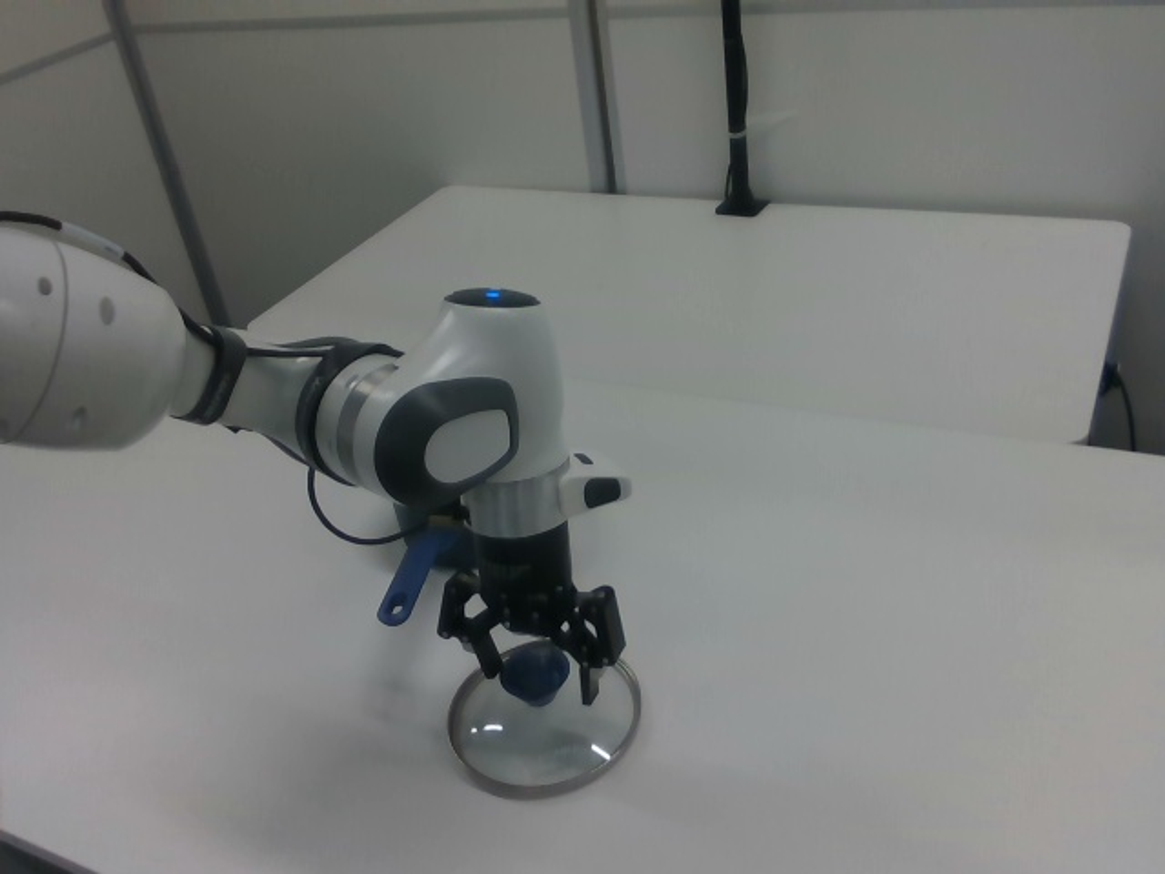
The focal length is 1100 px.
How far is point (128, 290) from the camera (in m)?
0.579
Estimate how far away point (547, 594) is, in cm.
87.2
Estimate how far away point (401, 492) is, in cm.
73.4
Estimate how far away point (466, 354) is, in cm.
75.2
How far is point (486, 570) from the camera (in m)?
0.855
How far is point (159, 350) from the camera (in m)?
0.586
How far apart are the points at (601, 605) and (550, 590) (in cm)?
4.2
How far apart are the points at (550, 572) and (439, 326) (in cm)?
21.5
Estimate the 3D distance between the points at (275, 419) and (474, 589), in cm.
22.5
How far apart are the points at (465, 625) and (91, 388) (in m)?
0.442
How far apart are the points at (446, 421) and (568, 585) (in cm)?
21.2
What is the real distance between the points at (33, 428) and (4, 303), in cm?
6.8
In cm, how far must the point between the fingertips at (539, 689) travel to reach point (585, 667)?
6.5
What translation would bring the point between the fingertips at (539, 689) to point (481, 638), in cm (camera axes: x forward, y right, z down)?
-1.5, -4.8, -4.6
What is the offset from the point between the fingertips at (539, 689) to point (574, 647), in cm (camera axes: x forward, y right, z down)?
-4.9, 2.9, -4.5
